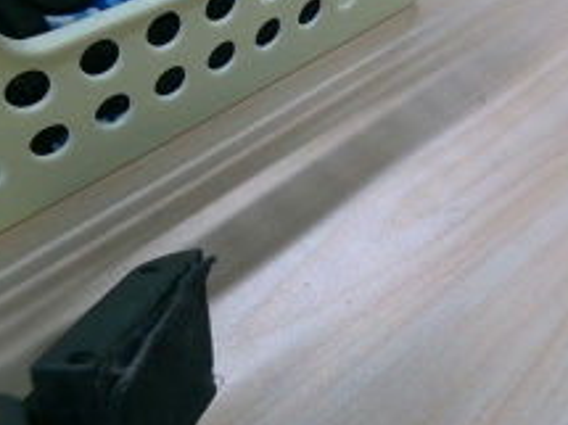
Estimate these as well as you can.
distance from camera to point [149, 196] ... 0.152m
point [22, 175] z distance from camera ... 0.132m
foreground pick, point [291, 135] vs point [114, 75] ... Point [114, 75]
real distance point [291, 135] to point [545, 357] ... 0.091m
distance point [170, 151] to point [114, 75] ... 0.033m
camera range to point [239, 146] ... 0.163m
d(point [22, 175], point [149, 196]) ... 0.030m
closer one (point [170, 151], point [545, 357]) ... Point [545, 357]
